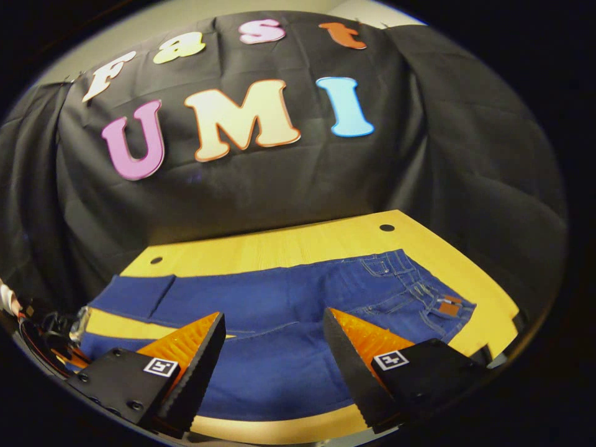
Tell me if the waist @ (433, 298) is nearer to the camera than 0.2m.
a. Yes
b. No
b. No
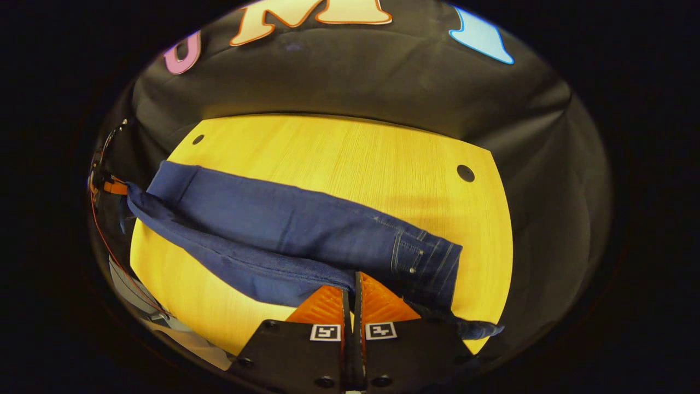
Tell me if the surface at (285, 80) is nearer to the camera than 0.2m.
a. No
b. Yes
a. No
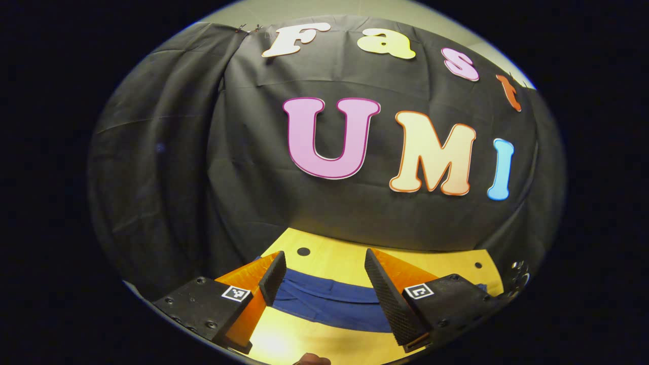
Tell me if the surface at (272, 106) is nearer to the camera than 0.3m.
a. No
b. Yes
a. No
